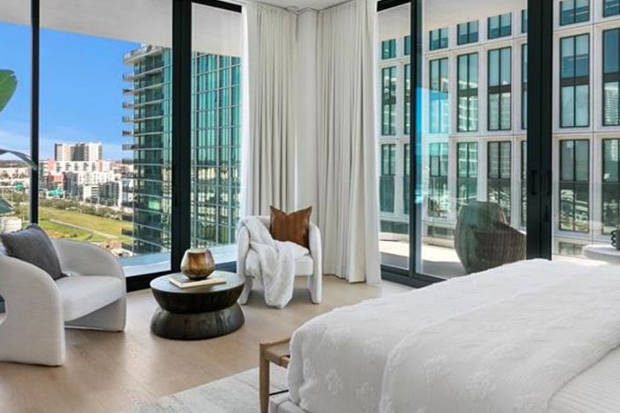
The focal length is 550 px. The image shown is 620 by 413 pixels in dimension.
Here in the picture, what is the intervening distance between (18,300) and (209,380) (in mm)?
1173

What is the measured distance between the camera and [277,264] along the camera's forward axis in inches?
171

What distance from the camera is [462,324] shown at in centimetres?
182

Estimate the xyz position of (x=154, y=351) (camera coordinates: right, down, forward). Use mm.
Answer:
(-939, 869, 3470)

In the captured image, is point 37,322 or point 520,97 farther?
point 520,97

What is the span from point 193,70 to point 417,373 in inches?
164

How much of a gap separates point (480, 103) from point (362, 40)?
141 centimetres

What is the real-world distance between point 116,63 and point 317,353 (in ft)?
12.4

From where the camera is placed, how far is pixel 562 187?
3821mm

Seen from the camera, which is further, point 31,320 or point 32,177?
point 32,177

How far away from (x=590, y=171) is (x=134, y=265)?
3834mm

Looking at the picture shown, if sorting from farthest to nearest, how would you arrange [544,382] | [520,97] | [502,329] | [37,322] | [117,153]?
[117,153]
[520,97]
[37,322]
[502,329]
[544,382]

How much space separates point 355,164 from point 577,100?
214 centimetres

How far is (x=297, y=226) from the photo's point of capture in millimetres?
4807

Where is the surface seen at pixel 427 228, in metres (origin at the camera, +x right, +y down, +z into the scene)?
(1.07, 0.19, 4.95)

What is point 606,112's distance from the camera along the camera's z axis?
3.56 meters

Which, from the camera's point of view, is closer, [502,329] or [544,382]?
[544,382]

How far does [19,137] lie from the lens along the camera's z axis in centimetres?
428

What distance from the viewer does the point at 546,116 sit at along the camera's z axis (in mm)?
3835

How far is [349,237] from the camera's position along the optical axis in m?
5.37

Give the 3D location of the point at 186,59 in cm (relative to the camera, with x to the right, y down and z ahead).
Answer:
(-114, -137, 505)

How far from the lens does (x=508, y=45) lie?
408 centimetres

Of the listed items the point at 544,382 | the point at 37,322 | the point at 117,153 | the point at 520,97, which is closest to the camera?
the point at 544,382
